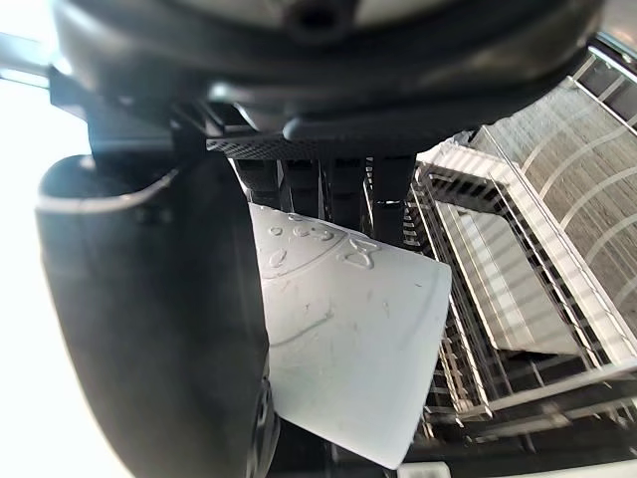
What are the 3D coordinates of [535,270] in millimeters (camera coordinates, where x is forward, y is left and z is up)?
(570, -405, -53)

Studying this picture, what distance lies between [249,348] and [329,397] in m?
0.031

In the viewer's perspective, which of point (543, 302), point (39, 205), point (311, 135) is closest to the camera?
point (39, 205)

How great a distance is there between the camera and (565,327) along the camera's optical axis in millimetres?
499

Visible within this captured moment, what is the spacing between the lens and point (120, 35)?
0.042 metres

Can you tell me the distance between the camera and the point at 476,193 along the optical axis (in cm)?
66.9

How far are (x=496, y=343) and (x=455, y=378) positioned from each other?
100 millimetres

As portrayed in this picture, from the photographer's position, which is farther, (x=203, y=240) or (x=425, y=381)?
(x=425, y=381)

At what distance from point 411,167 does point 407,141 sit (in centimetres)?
2.9

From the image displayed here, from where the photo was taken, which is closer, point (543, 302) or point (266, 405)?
point (266, 405)

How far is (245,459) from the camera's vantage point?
6.4cm

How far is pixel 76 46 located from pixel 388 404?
96 mm

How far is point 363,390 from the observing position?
0.080 metres

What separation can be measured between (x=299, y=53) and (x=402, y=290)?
0.071 metres

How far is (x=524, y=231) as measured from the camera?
640 millimetres

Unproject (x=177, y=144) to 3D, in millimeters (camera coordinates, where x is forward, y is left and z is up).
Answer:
(53, 25, 17)

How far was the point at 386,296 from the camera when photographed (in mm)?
92

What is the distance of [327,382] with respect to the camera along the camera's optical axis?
0.079 m

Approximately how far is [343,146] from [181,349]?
0.199ft

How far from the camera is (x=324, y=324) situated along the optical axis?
85 millimetres

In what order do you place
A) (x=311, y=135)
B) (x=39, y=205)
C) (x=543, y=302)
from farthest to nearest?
(x=543, y=302) > (x=311, y=135) > (x=39, y=205)

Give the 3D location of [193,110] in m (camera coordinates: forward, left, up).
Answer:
(0.054, 0.023, 0.024)

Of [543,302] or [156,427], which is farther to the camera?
[543,302]
